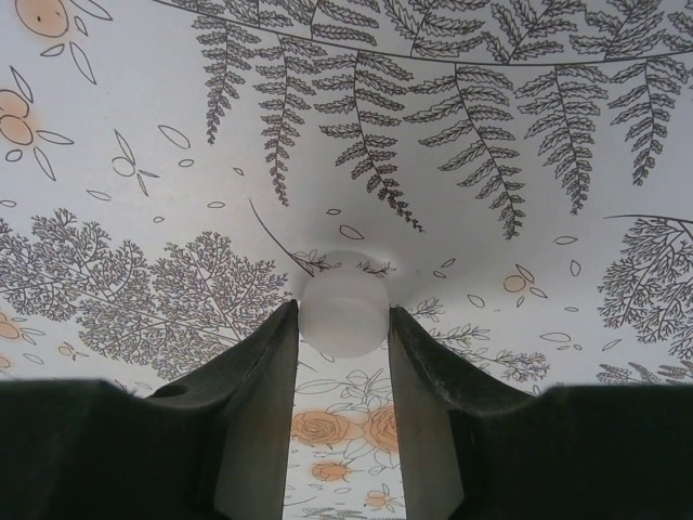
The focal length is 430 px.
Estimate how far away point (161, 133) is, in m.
0.123
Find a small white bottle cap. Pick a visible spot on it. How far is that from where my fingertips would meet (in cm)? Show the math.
Where the fingertips would meet: at (343, 313), depth ≈ 14.9 cm
Small white bottle cap: at (344, 312), depth ≈ 14.2 cm
Ahead = object depth - fingertip depth = 14.2 - 14.9 = -0.7 cm
Right of the fingertips ≈ 0.1 cm
Down from the fingertips ≈ -0.1 cm
Straight-line distance = √(ahead² + right² + down²) = √((-0.7)² + 0.1² + (-0.1)²) = 0.7 cm
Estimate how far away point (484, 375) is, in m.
0.086
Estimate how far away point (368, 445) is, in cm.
20.7
